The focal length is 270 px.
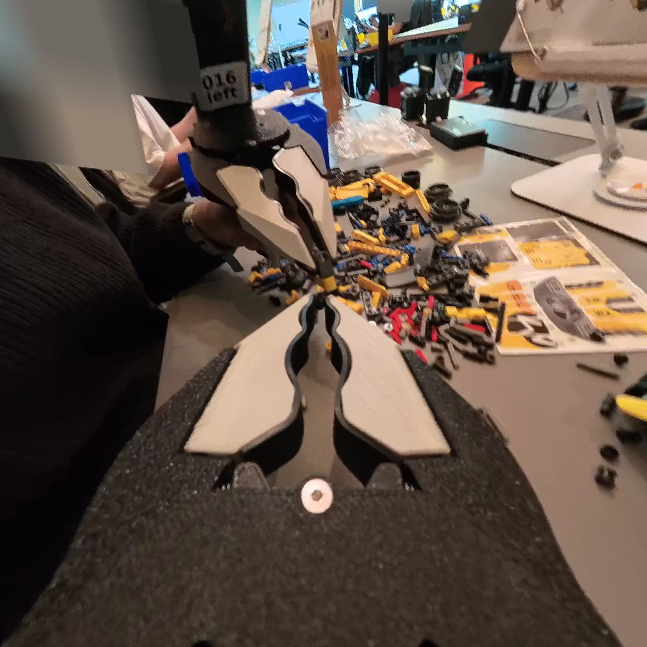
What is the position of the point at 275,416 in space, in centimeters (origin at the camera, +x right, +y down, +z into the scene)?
(-1.3, 2.4, 7.2)

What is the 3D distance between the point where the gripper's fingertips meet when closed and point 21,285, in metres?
0.205

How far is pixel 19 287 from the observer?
0.591ft

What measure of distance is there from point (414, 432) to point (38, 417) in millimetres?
236

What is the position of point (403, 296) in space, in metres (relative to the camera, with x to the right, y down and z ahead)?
(0.080, -0.027, 0.271)

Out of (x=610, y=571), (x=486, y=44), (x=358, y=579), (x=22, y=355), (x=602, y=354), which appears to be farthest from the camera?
(x=486, y=44)

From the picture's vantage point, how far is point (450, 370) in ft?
0.714

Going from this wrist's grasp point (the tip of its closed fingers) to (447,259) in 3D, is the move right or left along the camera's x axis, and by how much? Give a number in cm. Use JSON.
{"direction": "right", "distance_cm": 13.6}

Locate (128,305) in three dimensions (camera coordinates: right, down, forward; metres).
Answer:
(-0.187, -0.018, 0.260)

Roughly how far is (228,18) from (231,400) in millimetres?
222

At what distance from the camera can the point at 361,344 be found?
0.322ft

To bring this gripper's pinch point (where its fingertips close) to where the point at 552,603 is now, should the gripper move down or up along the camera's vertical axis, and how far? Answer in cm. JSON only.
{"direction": "down", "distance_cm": 5.6}

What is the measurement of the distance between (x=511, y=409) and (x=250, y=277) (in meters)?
0.299

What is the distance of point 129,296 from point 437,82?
3892 mm

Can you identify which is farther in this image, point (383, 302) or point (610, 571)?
point (383, 302)

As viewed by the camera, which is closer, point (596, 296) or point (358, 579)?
point (358, 579)

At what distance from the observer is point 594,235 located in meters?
0.291

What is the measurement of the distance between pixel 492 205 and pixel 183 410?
0.436m

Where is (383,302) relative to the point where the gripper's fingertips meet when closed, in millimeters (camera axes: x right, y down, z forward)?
(63, -8, 130)

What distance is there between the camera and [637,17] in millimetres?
219

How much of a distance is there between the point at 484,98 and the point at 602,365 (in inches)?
142.91

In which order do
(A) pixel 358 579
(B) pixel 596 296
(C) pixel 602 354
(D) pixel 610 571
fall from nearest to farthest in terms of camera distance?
1. (A) pixel 358 579
2. (D) pixel 610 571
3. (C) pixel 602 354
4. (B) pixel 596 296

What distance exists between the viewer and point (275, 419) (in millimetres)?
71

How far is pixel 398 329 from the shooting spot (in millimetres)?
251

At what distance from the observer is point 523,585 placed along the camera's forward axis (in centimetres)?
4.2

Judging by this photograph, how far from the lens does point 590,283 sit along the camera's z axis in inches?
9.80

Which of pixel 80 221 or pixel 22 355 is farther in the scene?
pixel 80 221
